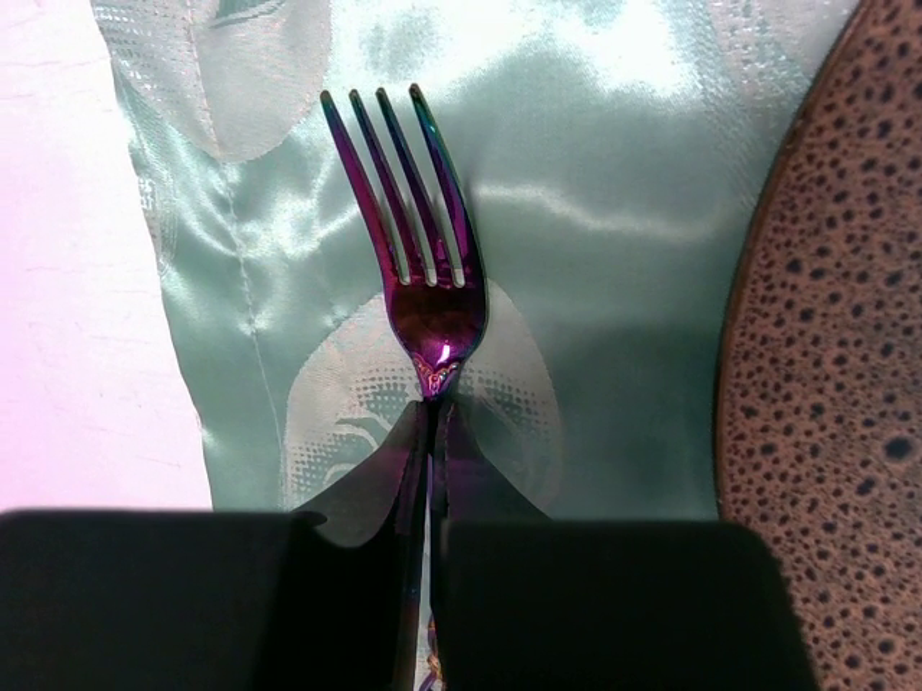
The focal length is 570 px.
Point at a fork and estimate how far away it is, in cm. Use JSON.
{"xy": [437, 305], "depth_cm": 13.0}
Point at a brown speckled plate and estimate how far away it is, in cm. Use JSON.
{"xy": [821, 370], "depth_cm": 9.7}
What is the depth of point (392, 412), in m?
0.15
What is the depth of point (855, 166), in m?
0.09
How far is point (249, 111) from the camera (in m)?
0.14
